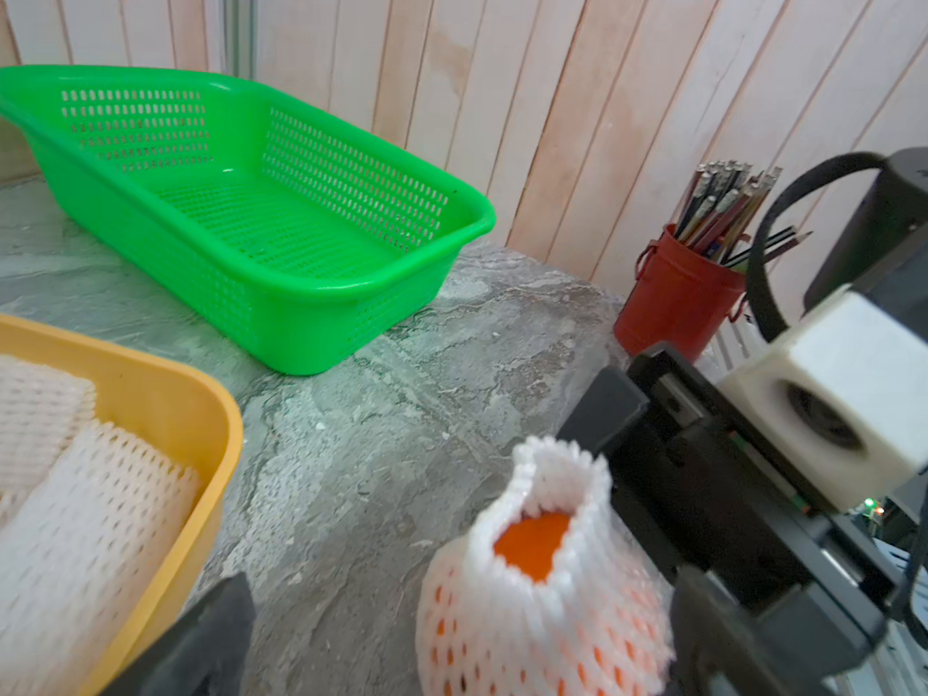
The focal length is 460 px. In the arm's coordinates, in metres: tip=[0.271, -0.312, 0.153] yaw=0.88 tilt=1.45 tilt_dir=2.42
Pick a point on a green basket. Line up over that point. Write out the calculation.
Green basket: pixel (256, 224)
Where the gripper would land: below the image
Offset right in the image ≈ -0.180 m
Offset up in the image ≈ 0.384 m
Image right, in the arm's axes = (cos(yaw), sin(yaw)) = (cos(0.88), sin(0.88)) = (0.637, 0.771)
Image up, in the arm's axes = (-sin(yaw), cos(yaw)) = (-0.771, 0.637)
Move = offset right * image right + offset up * image up = -0.180 * (0.637, 0.771) + 0.384 * (-0.771, 0.637) = (-0.411, 0.106) m
New position = tip + move = (0.271, -0.312) + (-0.411, 0.106) = (-0.140, -0.206) m
Distance to move = sqrt((-0.411)^2 + 0.106^2) = 0.424 m
Lined up before moving (within 0.02 m)? 0.424 >= 0.02, so no
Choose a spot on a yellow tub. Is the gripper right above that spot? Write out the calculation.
Yellow tub: pixel (157, 379)
Where the gripper would land: below the image
Offset right in the image ≈ -0.131 m
Offset up in the image ≈ 0.119 m
Image right, in the arm's axes = (cos(yaw), sin(yaw)) = (cos(0.88), sin(0.88)) = (0.637, 0.771)
Image up, in the arm's axes = (-sin(yaw), cos(yaw)) = (-0.771, 0.637)
Move = offset right * image right + offset up * image up = -0.131 * (0.637, 0.771) + 0.119 * (-0.771, 0.637) = (-0.175, -0.025) m
New position = tip + move = (0.271, -0.312) + (-0.175, -0.025) = (0.096, -0.337) m
Distance to move = sqrt((-0.175)^2 + (-0.025)^2) = 0.177 m
Lined up (within 0.02 m)? 0.177 >= 0.02, so no
